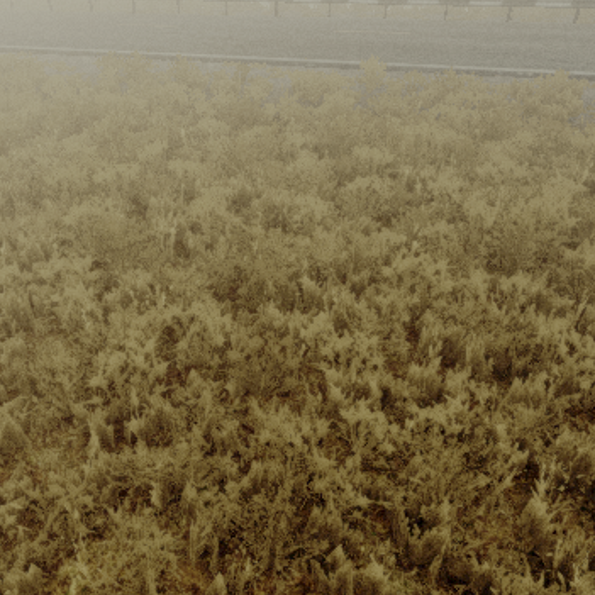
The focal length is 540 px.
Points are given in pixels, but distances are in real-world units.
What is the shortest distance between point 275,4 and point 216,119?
40.1 ft

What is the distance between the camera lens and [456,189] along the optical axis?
7480mm

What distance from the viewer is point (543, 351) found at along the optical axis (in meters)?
5.05

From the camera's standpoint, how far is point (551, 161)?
8.75 m

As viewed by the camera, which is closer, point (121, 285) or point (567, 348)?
point (567, 348)

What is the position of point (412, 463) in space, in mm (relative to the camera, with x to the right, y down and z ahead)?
(704, 1031, 3973)

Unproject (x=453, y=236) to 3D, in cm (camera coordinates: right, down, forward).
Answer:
(173, -75, 656)

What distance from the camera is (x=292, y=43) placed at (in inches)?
577

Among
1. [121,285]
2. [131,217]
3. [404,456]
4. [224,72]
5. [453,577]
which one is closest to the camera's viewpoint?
[453,577]

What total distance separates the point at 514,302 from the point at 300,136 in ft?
13.8

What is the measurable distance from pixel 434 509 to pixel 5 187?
6.24 m

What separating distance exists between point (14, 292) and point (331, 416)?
307 centimetres

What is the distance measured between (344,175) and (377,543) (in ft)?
17.2

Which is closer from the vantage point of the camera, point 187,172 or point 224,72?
point 187,172

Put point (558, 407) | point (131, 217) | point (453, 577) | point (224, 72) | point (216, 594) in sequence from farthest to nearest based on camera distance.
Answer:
point (224, 72) > point (131, 217) > point (558, 407) > point (453, 577) > point (216, 594)

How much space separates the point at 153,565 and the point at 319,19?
1895 cm

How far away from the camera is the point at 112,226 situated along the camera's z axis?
209 inches

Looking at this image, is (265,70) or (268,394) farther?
(265,70)

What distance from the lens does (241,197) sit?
7.30 meters

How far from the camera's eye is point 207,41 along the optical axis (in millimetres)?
14745

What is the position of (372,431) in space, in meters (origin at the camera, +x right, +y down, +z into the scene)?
(0.48, 0.90, 4.22)

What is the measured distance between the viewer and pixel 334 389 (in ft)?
15.0

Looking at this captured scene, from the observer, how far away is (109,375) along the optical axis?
409 cm
